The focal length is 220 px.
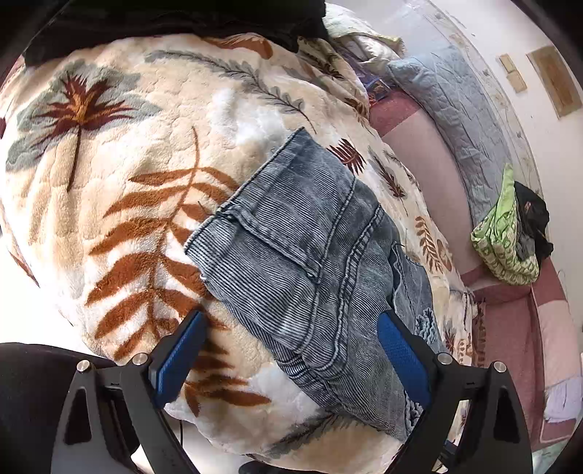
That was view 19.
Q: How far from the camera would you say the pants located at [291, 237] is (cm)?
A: 12.7
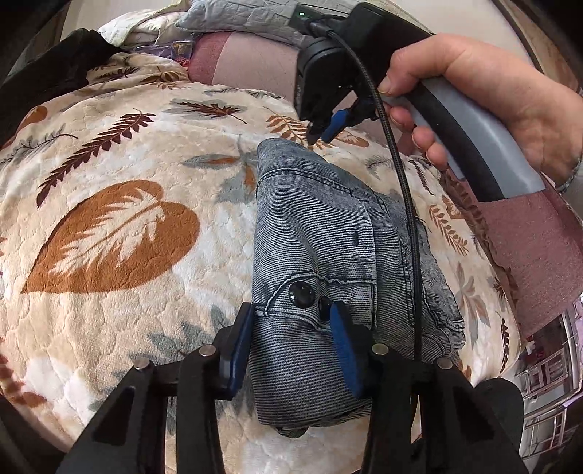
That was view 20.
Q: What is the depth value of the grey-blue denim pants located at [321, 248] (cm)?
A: 13.4
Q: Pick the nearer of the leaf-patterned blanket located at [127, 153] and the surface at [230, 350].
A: surface at [230, 350]
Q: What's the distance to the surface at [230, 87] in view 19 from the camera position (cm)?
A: 17.9
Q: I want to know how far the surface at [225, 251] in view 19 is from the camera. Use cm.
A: 10.5
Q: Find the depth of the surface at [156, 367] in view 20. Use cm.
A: 6.7
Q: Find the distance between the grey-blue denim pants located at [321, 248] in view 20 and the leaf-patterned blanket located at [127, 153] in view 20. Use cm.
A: 23.2
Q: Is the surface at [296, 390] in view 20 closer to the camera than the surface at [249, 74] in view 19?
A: Yes
